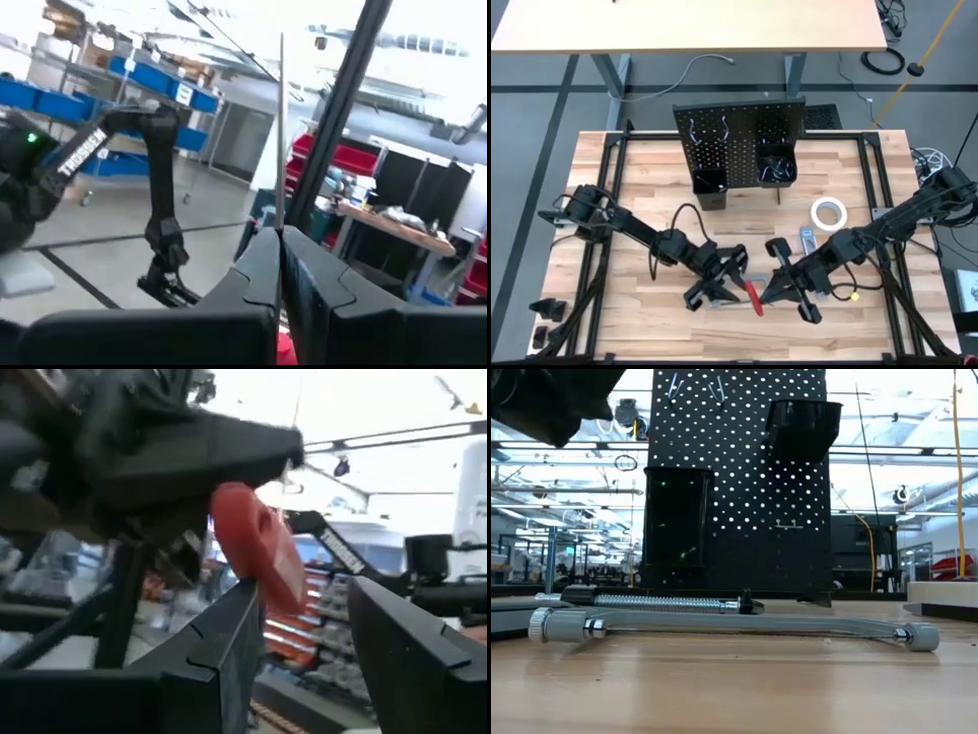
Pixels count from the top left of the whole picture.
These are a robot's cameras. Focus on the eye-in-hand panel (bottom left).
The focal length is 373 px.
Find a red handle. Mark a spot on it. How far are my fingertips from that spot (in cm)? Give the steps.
Where the fingertips would meet: at (305, 596), depth ≈ 11.0 cm
Red handle: at (259, 545), depth ≈ 10.5 cm
Ahead = object depth - fingertip depth = 10.5 - 11.0 = -0.5 cm
Right of the fingertips ≈ -1.3 cm
Down from the fingertips ≈ -1.5 cm
Straight-line distance = √(ahead² + right² + down²) = √((-0.5)² + (-1.3)² + (-1.5)²) = 2.0 cm
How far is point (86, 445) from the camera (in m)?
0.130
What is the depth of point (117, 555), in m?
0.506
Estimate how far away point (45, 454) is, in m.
0.144
